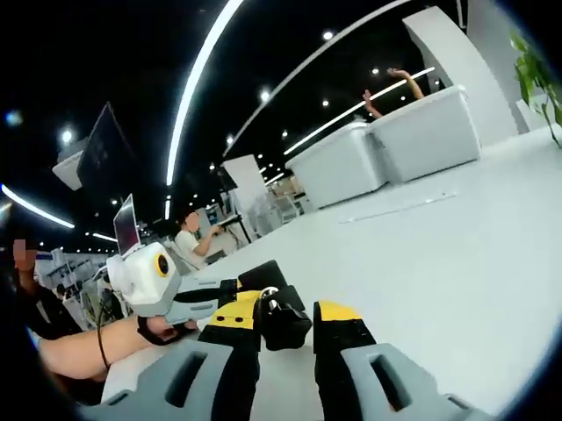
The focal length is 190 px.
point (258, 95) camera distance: 303.3 cm.
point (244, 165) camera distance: 474.6 cm.
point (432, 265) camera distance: 13.3 cm.
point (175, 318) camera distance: 14.4 cm.
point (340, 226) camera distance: 43.9 cm.
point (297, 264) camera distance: 31.6 cm.
